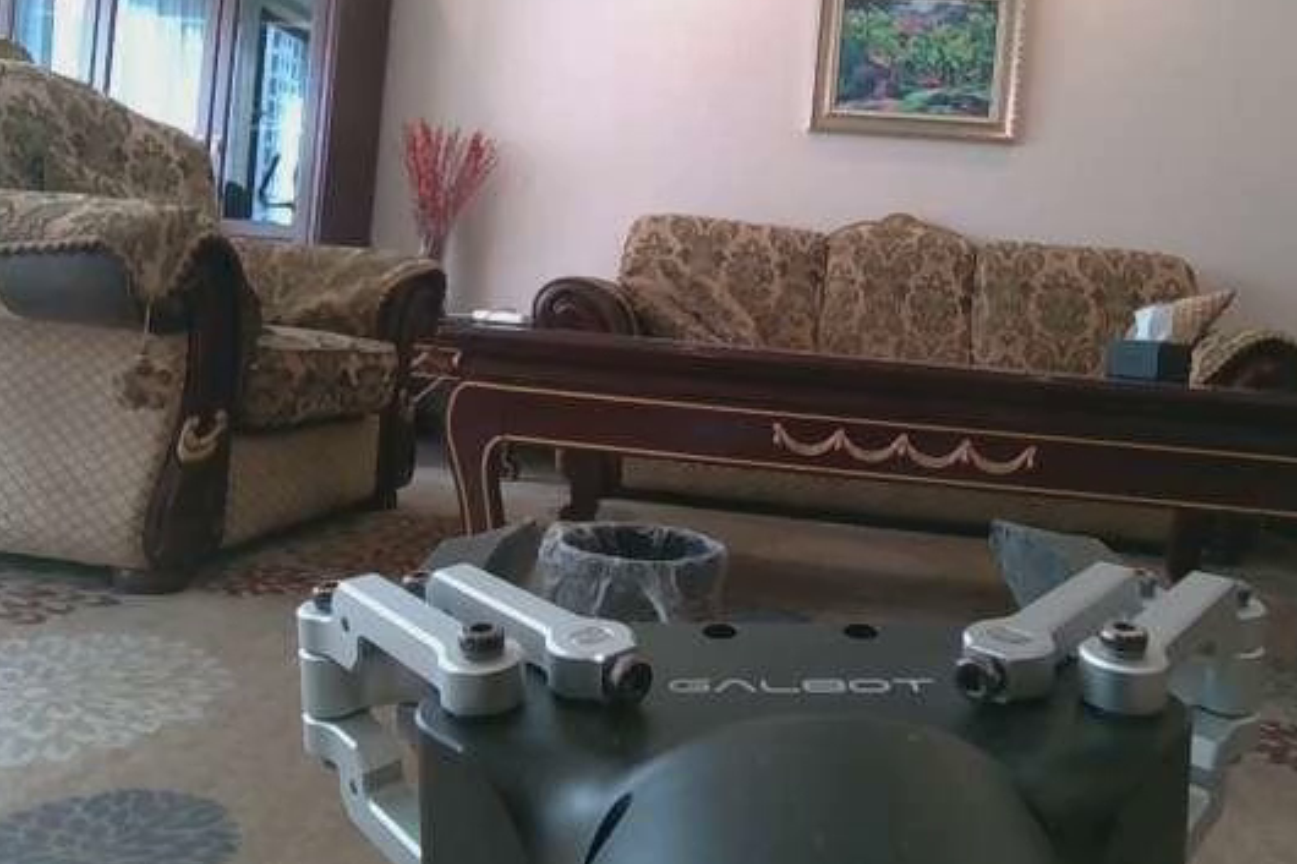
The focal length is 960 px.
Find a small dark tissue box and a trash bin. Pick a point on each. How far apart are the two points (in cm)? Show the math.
Small dark tissue box: pixel (1131, 361), depth ≈ 196.3 cm
Trash bin: pixel (625, 571), depth ≈ 112.5 cm
Offset in the image plane ≈ 98.0 cm
Depth offset = 196.3 − 112.5 = 83.8 cm
Total distance = √(offset in the image plane² + depth offset²) = √(98.0² + 83.8²) = 128.9 cm
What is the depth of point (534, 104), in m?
3.926
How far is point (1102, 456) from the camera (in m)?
1.632
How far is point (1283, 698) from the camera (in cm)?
158.9
